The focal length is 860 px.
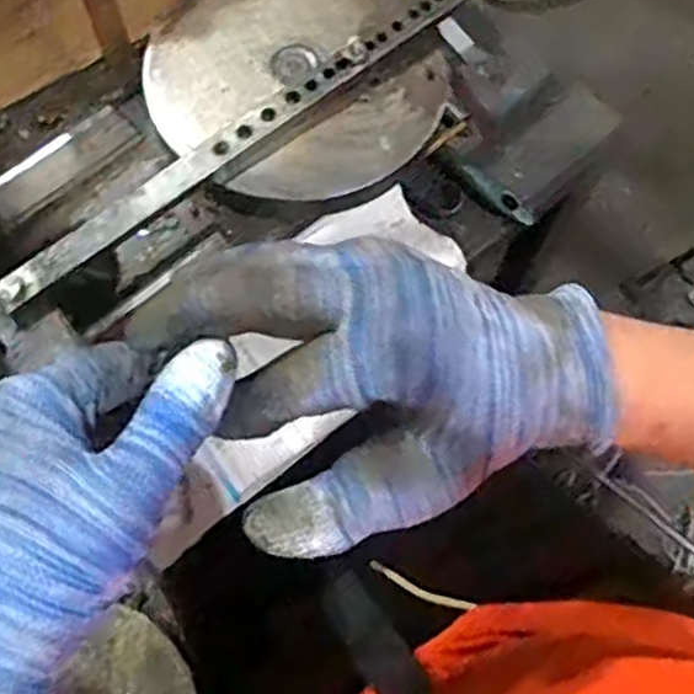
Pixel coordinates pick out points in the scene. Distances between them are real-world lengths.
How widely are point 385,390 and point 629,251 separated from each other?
46.29 inches

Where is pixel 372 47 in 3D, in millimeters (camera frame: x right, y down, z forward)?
(15, -186, 520)

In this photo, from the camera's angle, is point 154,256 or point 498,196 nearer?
point 154,256

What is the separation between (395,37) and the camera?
0.525 m

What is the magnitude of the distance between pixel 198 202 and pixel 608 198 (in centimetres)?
95.3

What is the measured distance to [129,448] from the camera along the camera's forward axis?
25.6 centimetres

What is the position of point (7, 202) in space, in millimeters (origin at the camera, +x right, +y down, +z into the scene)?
(-212, -90, 519)

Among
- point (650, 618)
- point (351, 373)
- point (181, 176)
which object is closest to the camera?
point (351, 373)

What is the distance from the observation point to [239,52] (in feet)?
1.741

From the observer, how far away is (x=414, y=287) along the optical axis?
0.262 m

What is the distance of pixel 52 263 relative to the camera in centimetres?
47.4

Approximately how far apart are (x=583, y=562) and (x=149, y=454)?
0.457m

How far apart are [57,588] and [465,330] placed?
0.140m

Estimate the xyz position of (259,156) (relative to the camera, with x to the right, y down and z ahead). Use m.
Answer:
(-0.053, -0.114, 0.503)

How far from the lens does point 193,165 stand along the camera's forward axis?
1.602 feet

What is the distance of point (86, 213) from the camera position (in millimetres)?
543

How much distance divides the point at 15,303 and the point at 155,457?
0.837 feet

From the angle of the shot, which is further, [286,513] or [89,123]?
[89,123]

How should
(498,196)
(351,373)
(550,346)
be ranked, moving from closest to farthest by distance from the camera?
(351,373)
(550,346)
(498,196)

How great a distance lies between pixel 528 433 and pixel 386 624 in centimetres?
29.7

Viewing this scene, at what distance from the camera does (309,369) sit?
269 mm

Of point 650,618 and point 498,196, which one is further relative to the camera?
point 498,196

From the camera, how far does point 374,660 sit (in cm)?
53.4
